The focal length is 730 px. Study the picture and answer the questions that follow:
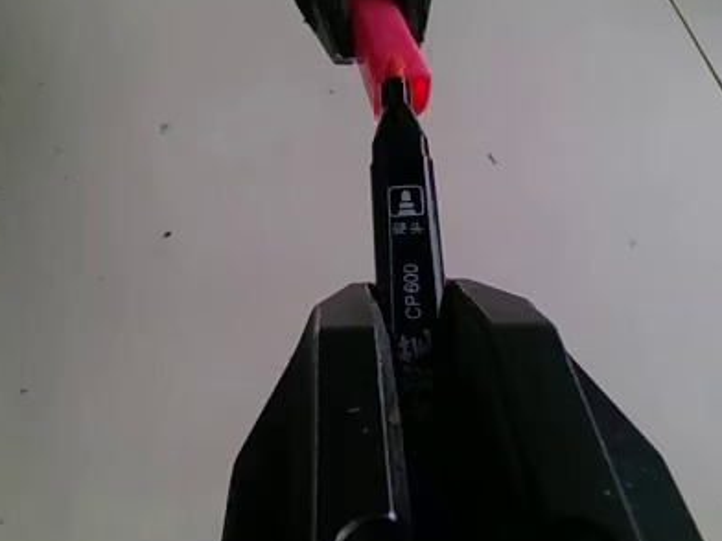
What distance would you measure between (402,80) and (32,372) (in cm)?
11.2

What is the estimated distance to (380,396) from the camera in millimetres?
67

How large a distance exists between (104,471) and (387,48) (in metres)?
0.109

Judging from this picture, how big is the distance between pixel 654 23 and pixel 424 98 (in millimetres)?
214

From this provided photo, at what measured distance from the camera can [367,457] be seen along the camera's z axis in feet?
0.199

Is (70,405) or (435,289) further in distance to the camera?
(70,405)

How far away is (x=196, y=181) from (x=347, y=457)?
152 millimetres

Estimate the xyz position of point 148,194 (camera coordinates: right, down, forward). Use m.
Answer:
(-0.058, -0.021, 0.195)

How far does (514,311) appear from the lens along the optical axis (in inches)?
3.16

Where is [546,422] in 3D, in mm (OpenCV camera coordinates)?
(16, 13, 64)

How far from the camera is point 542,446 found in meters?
0.062

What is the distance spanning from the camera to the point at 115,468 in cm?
15.9

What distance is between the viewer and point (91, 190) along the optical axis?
19.2 centimetres

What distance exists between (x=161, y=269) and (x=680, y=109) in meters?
0.194

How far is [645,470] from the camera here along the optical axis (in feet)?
0.208

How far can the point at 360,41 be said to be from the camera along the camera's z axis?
0.416ft

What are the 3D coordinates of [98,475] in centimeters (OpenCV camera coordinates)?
(-5.9, 4.6, 15.7)

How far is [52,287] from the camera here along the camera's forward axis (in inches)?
6.94
